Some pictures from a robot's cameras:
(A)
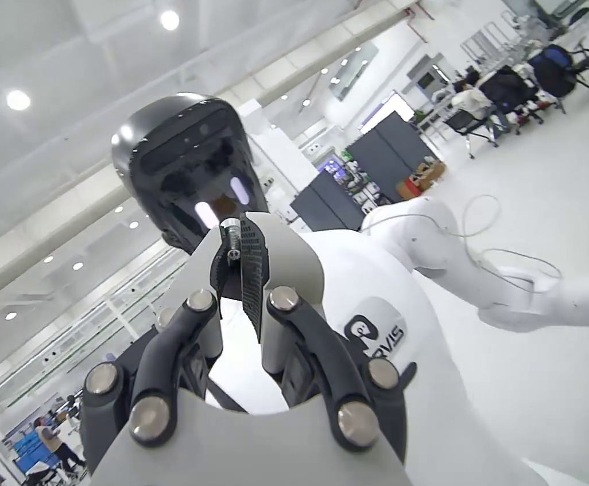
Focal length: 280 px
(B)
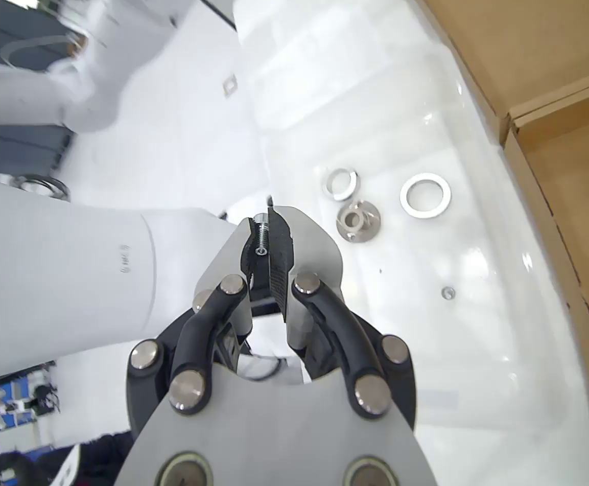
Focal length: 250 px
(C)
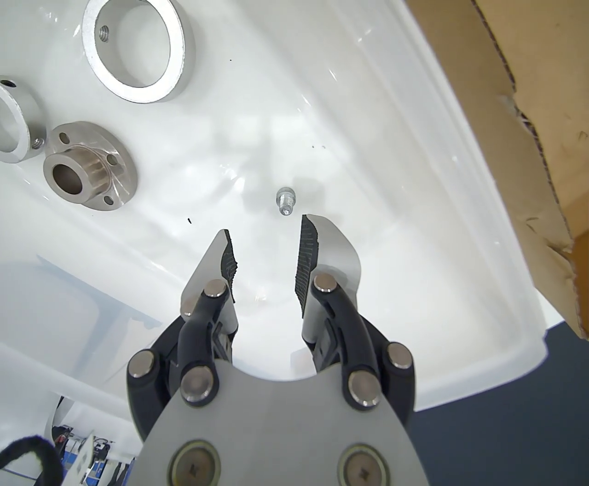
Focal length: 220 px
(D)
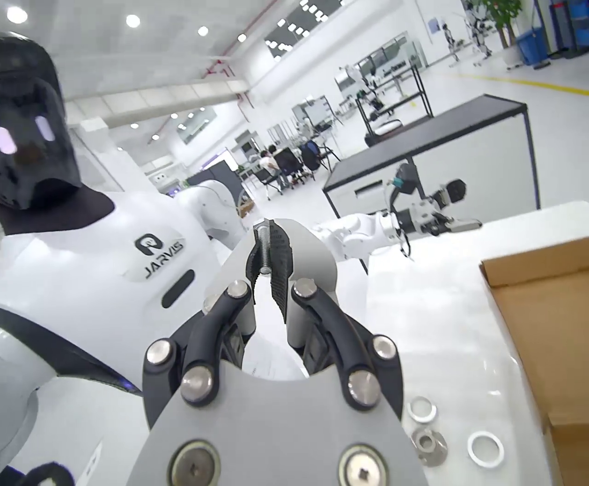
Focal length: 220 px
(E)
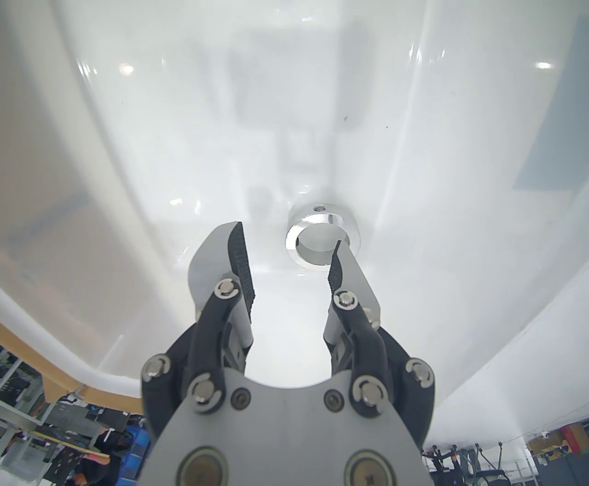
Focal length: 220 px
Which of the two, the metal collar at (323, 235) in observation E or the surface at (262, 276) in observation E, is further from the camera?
The surface at (262, 276) in observation E
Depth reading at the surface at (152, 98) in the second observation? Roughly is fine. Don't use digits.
Two hundred thirty-eight centimetres
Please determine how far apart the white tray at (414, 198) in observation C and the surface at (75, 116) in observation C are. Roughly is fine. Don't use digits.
Twenty-one centimetres
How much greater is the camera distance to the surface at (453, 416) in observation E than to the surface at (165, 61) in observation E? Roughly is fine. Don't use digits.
Two hundred twenty-one centimetres
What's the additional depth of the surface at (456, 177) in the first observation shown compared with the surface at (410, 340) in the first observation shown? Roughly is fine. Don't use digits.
Three hundred ninety-four centimetres
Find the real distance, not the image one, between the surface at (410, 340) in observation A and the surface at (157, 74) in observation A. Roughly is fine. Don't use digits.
Four hundred seventy-eight centimetres
